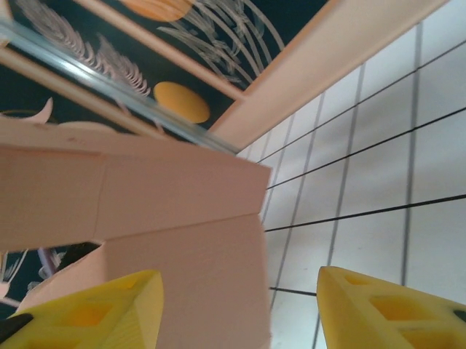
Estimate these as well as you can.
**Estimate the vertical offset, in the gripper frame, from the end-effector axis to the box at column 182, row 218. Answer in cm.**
2.7 centimeters down

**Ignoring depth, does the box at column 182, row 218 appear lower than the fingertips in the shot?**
no

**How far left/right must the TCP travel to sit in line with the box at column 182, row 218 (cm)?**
3.3 centimeters left

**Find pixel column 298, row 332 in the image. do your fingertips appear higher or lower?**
higher

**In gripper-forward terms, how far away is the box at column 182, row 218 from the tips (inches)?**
3.0 inches

